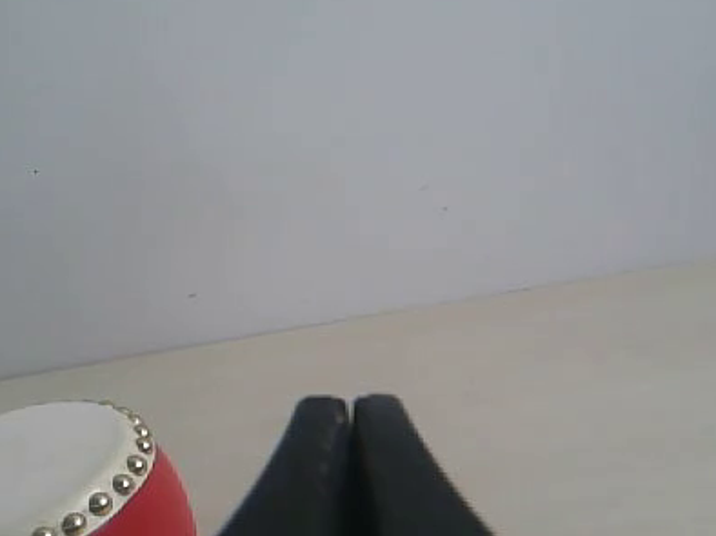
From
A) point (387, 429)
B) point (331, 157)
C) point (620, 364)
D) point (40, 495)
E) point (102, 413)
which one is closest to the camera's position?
point (387, 429)

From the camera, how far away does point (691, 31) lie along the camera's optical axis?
62.3cm

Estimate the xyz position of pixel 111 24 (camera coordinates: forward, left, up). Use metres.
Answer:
(0.599, 0.167, 0.165)

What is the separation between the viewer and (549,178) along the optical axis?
26.18 inches

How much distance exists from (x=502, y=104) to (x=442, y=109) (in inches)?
1.70

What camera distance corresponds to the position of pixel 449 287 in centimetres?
70.0

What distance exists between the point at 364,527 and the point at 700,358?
0.526 m

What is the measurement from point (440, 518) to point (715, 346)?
21.52 inches

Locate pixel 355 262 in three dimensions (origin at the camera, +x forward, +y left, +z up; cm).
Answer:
(68.6, 0.2, 0.4)

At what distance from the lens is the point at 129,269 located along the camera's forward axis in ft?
2.227

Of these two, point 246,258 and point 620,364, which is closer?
point 620,364

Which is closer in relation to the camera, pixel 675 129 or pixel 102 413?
pixel 102 413

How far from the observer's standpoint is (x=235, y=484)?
1.738 feet

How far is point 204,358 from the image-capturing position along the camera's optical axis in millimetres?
689

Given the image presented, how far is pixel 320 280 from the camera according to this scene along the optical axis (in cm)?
69.1

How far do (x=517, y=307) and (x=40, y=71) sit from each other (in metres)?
0.384

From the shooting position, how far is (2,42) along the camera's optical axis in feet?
1.970

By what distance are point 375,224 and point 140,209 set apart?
0.573 ft

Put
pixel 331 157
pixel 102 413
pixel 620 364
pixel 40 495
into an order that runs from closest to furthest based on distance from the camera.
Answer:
1. pixel 40 495
2. pixel 102 413
3. pixel 620 364
4. pixel 331 157

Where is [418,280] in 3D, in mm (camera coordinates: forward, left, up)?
(695, -47, -10)

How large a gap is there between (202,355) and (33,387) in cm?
13.1

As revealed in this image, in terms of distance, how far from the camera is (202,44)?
23.94 inches
